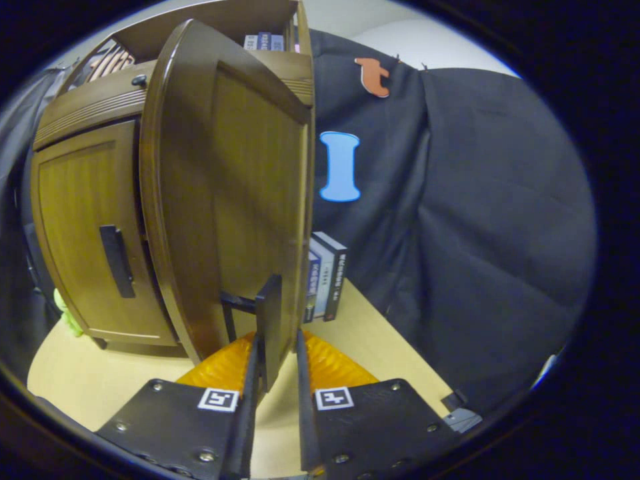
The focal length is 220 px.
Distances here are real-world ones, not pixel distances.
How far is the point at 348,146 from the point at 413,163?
0.322m

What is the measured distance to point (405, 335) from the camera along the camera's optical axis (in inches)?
39.93

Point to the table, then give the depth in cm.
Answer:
(371, 333), 56.8 cm

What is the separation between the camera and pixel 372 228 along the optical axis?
0.828 metres

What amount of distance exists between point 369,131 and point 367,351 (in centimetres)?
82.8

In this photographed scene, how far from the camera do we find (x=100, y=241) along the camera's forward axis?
19.2 cm

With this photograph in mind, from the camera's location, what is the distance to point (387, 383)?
0.067 meters

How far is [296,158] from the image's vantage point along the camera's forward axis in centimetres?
27.3

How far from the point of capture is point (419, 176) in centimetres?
81.6

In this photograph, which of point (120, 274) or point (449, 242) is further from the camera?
point (449, 242)

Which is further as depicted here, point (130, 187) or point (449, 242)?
point (449, 242)

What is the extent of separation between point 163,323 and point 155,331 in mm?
38

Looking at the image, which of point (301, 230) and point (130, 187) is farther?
point (301, 230)

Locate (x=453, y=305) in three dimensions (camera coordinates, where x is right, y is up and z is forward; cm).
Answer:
(60.2, -30.6, 76.7)

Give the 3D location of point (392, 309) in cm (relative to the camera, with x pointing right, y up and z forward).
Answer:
(41.4, -42.0, 108.2)

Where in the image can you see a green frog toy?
(65, 317)

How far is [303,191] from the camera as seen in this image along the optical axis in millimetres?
314

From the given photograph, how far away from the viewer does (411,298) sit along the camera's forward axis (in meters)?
0.990

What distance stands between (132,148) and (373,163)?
75.0cm
